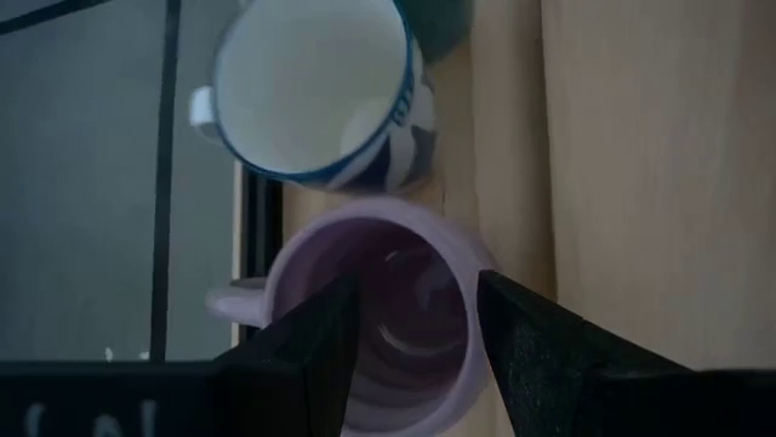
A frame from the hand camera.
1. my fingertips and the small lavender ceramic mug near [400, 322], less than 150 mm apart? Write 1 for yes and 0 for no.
1
